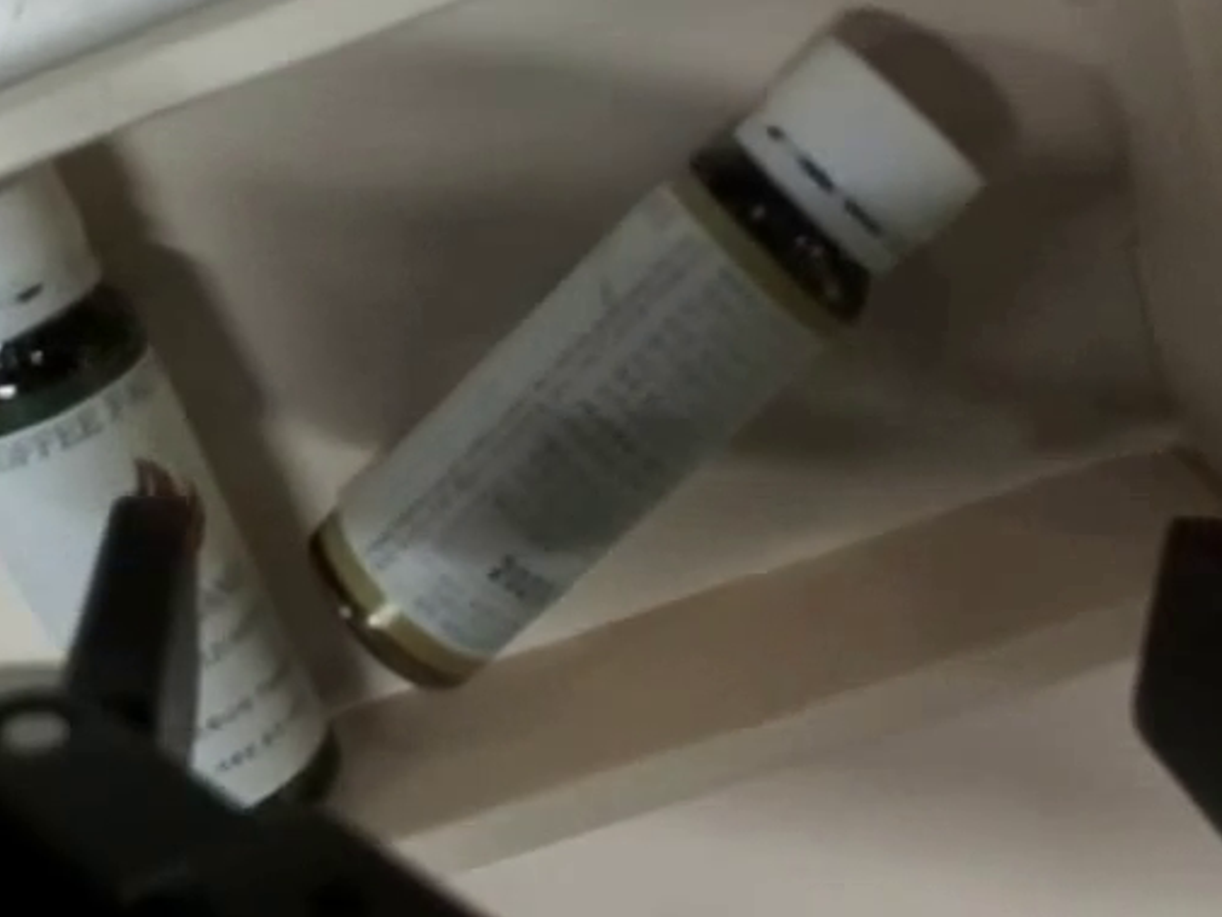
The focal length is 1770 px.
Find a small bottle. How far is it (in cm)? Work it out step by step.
Pixel: (712, 296)
Endpoints: (359, 638), (910, 105)
Apparent size = sqrt((910 - 359)**2 + (638 - 105)**2) = 767 px
Actual size ~ 7.9 cm
Depth = focal length * actual size / apparent size = 1770 * 7.9 / 767 = 18.2 cm
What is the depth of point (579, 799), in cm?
19.7
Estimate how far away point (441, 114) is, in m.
0.190
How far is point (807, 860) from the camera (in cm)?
22.5
